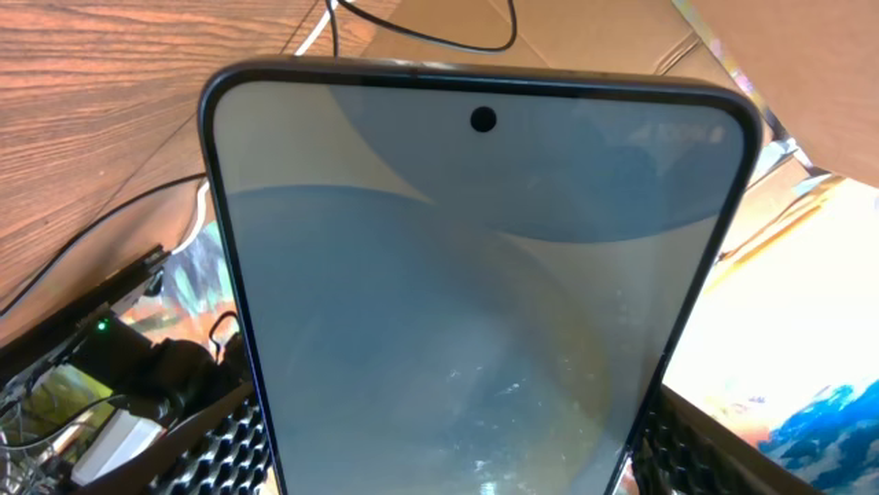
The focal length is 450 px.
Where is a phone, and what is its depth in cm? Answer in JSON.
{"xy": [474, 212], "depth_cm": 6.9}
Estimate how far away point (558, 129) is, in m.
0.06
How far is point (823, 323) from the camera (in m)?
1.04
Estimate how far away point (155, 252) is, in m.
0.60
